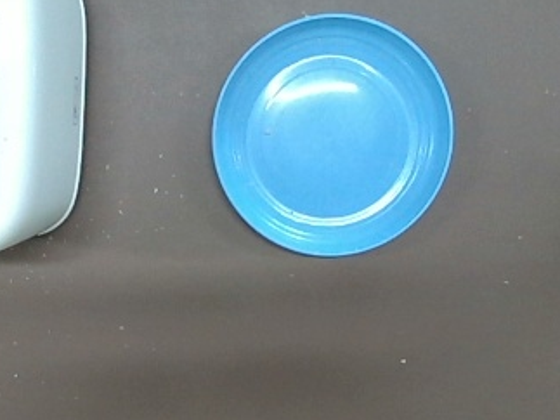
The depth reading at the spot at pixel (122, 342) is 59.4 cm.
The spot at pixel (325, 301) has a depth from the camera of 60.7 cm.
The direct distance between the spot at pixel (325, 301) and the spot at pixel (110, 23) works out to 30.5 cm.
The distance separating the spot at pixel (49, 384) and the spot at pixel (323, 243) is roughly 28.0 cm.
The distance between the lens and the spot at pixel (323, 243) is 58.2 cm.
